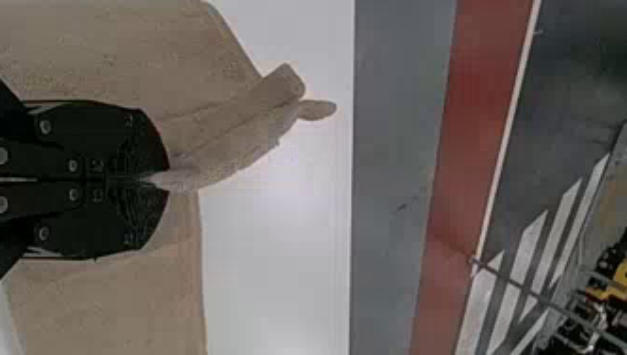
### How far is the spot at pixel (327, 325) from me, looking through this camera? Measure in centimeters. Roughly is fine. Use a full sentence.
The camera is separated from the spot at pixel (327, 325) by 68 cm.

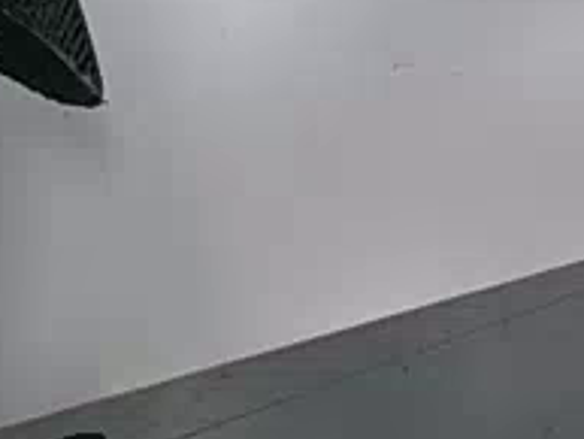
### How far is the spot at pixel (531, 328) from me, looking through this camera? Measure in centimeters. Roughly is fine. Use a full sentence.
The camera is separated from the spot at pixel (531, 328) by 169 cm.

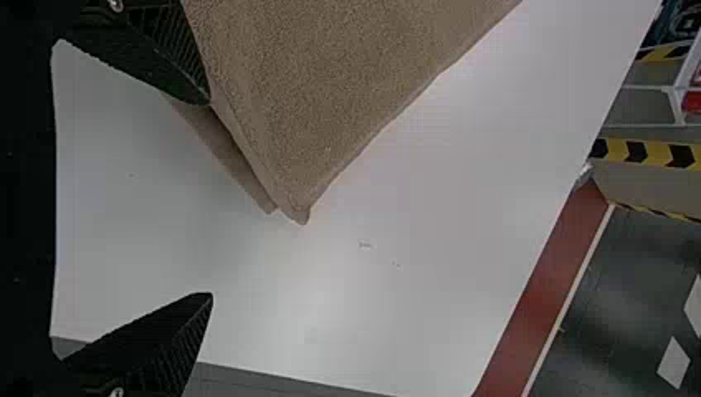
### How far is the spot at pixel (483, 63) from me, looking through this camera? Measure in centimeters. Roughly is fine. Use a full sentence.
The camera is separated from the spot at pixel (483, 63) by 38 cm.

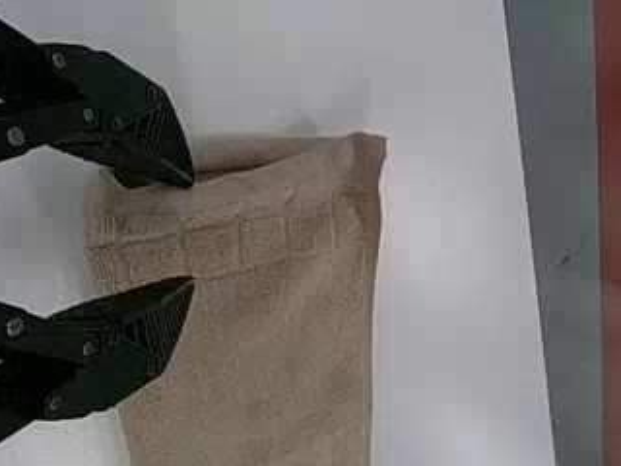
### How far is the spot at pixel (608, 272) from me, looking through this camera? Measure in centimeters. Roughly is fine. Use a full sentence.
The camera is separated from the spot at pixel (608, 272) by 221 cm.

